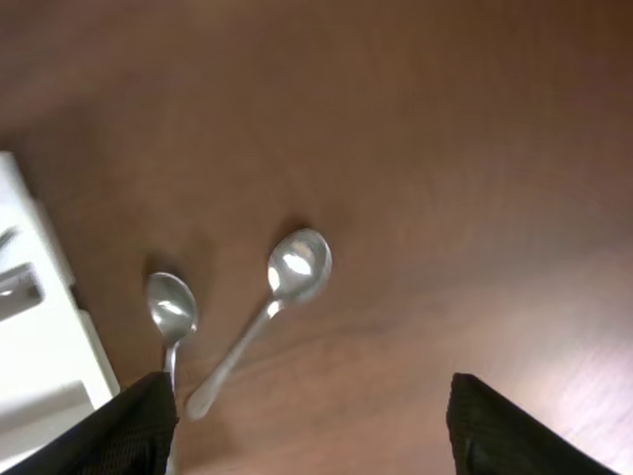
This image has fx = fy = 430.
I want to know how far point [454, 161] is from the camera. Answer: 31.2 centimetres
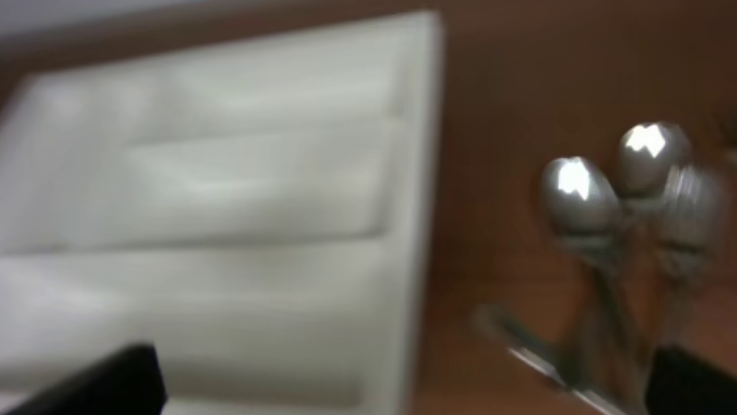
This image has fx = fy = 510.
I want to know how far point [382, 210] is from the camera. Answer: 38.0 centimetres
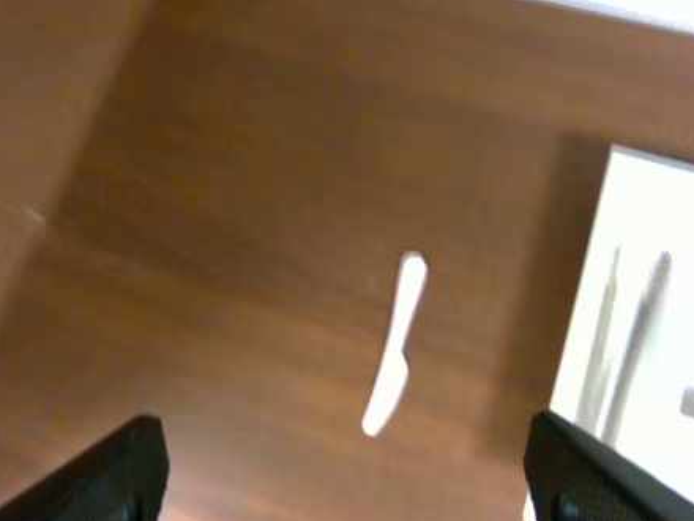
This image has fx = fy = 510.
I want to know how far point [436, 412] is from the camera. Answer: 47.4 centimetres
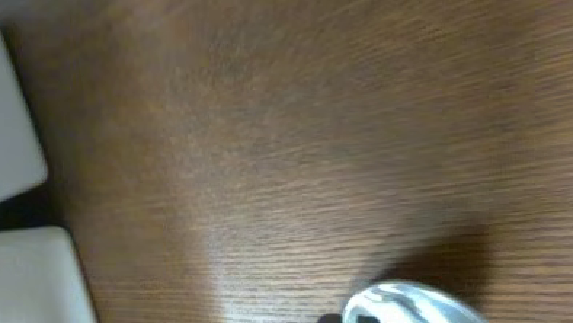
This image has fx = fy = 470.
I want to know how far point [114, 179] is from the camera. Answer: 20.5 centimetres
